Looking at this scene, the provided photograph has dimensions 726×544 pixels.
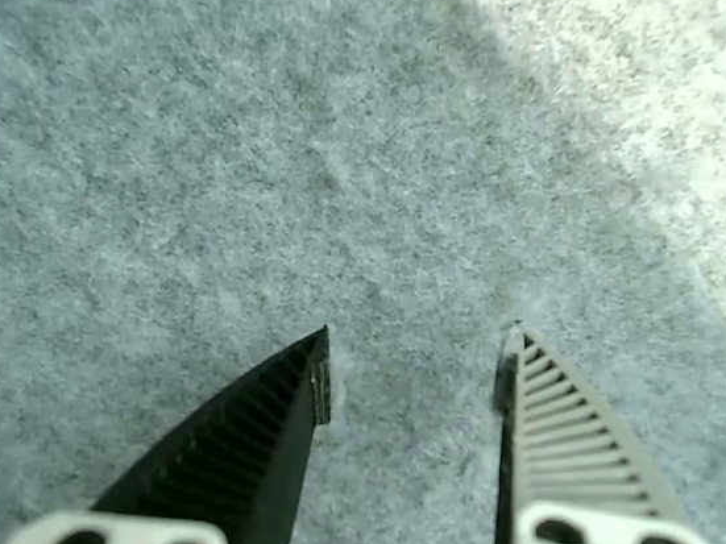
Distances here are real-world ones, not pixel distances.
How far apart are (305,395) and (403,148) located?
0.201 feet

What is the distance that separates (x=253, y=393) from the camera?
11.1 centimetres

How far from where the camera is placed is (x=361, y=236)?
14.6cm

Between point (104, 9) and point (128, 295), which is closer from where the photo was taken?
point (104, 9)

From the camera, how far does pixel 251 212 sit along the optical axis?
0.144 m

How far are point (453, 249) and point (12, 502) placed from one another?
14.4 centimetres

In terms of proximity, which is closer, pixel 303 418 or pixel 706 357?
pixel 303 418

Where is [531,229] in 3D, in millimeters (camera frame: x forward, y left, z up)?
(147, -42, 10)

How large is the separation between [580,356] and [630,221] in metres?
0.038

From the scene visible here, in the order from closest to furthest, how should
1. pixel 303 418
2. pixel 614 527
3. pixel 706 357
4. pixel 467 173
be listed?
pixel 614 527
pixel 303 418
pixel 467 173
pixel 706 357

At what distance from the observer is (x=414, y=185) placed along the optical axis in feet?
0.465

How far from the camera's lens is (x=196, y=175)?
14.0 cm

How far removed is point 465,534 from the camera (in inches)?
7.23

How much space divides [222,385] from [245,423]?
0.062 metres

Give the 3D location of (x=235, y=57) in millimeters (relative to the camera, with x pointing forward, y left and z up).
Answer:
(131, 28, 47)

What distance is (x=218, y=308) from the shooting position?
0.501ft

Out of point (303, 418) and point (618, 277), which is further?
point (618, 277)

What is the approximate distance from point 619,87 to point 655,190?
27 mm

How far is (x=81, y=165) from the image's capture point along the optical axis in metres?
0.138

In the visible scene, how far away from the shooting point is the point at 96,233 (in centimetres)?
14.5

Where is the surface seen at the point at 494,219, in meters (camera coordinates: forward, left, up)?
(0.145, -0.032, 0.013)

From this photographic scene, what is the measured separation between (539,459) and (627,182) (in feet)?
0.271

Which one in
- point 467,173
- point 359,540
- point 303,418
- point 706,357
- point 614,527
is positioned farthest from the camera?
point 359,540
